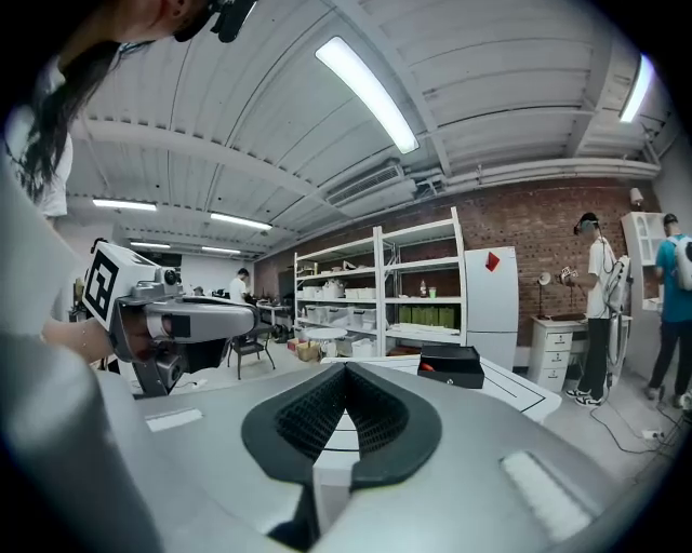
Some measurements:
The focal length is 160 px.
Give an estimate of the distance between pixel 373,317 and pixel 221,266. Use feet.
Around 19.8 feet
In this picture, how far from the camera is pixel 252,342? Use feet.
Around 7.7 feet
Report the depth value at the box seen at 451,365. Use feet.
Around 1.9 feet
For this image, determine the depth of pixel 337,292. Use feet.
Around 9.3 feet
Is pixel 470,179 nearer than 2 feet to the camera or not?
No
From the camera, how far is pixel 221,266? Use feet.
Around 17.5 feet
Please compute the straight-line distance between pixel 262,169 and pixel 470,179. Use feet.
Around 9.5 feet
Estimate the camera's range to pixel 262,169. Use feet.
Around 6.2 feet
